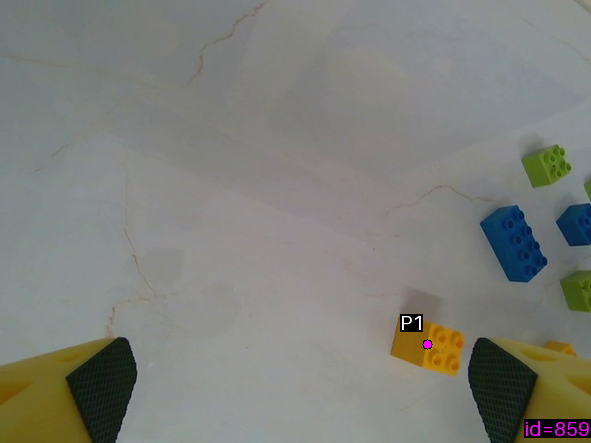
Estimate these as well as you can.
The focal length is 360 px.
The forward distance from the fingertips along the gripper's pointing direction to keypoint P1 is 0.12 metres.
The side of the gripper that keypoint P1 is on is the right.
